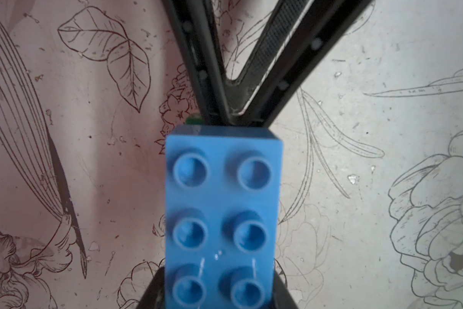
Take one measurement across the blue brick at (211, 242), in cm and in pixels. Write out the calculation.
Physical span ≈ 3.3 cm
Edges: (165, 241), (275, 245)
Span in pixels = sqrt((275 - 165)^2 + (245 - 241)^2) = 110 px
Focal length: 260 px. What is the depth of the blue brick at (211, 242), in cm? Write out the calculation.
Depth = focal length * physical span / span in pixels = 260 * 3.3 / 110 = 7.8 cm
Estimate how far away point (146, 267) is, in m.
0.182
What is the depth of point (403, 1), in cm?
15.2
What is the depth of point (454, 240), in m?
0.178
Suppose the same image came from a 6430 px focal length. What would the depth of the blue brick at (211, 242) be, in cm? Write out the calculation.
Depth = focal length * physical span / span in pixels = 6430 * 3.3 / 110 = 192.9 cm
